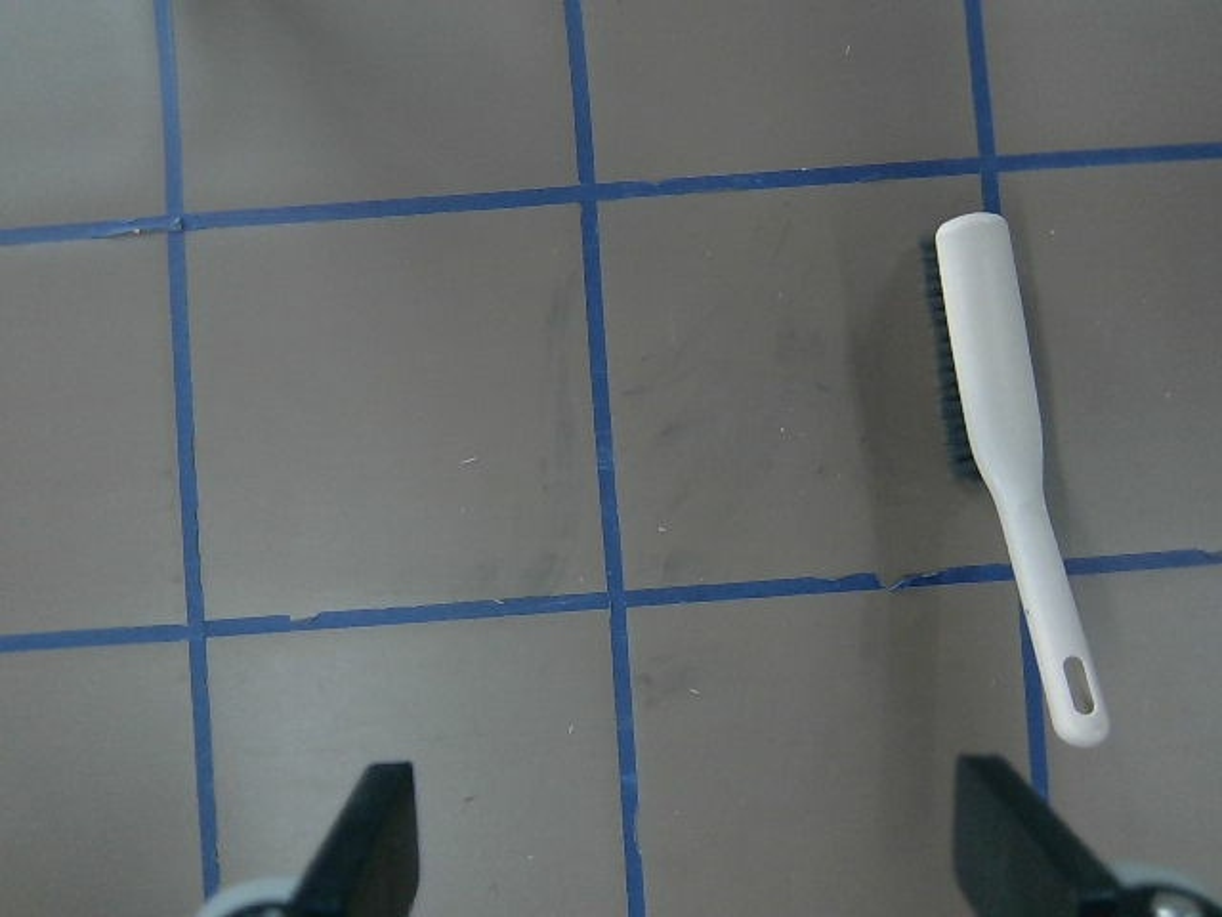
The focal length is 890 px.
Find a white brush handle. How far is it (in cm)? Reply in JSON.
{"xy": [995, 377], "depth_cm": 46.0}
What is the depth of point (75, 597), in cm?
51.0
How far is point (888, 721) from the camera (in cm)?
51.1
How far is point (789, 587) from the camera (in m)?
0.512
